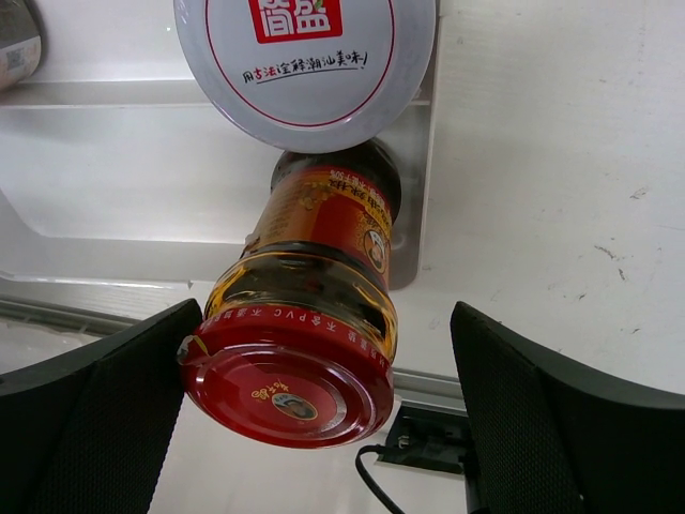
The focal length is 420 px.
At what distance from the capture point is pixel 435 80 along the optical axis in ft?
0.60

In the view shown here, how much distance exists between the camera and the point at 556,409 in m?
0.07

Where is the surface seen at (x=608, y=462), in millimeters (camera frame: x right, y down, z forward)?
(39, 29, 60)

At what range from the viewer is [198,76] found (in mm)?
106

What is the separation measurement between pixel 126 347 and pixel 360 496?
48.2cm

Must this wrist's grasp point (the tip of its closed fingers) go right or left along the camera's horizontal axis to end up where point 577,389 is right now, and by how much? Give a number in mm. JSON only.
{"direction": "right", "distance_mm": 48}

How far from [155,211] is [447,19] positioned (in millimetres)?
194

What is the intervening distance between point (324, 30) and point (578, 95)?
14.8 centimetres

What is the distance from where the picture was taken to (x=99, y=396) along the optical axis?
3.50 inches

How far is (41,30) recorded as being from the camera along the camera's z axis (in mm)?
196

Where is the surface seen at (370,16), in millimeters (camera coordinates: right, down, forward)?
(6, -55, 93)

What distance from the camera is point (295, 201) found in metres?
0.15

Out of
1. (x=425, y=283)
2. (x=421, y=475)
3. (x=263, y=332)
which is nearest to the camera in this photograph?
(x=263, y=332)

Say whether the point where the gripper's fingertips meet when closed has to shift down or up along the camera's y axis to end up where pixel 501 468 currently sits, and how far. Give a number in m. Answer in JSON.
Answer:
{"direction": "down", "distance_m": 0.033}

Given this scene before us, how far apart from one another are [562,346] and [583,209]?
11.6 cm

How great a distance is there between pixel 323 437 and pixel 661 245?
0.22 meters

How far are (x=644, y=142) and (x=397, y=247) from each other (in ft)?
0.44

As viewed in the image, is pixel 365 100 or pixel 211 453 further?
pixel 211 453

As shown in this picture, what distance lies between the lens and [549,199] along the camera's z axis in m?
0.23

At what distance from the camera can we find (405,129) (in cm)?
20.6

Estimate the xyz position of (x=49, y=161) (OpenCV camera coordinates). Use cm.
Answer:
(-17.3, -6.0, 24.4)

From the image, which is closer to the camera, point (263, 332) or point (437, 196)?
point (263, 332)

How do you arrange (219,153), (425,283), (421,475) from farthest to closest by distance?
(421,475), (425,283), (219,153)

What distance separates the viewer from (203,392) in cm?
11.6

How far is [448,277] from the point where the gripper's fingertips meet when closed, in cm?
14.1

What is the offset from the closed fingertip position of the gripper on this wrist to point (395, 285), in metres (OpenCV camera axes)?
(0.036, -0.004, 0.087)

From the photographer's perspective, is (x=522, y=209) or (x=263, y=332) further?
(x=522, y=209)
